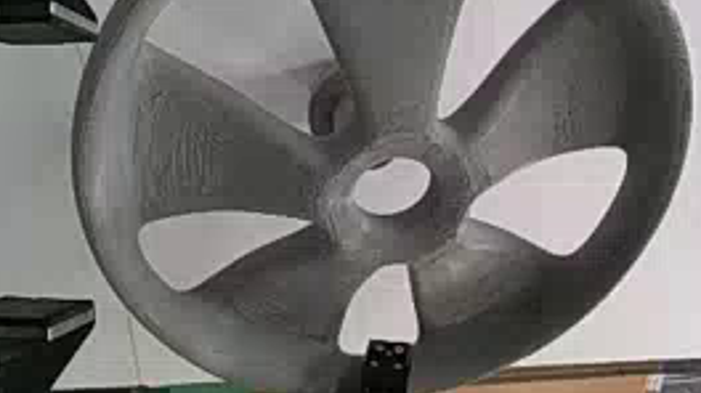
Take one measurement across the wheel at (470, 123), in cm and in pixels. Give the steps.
Physical size ~ 27.3 cm
Endpoints: (75, 123), (689, 123)
Size in pixels = 689 - 75 = 614 px
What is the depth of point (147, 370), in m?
0.528
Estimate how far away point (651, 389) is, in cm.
143.1
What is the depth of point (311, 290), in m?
0.315
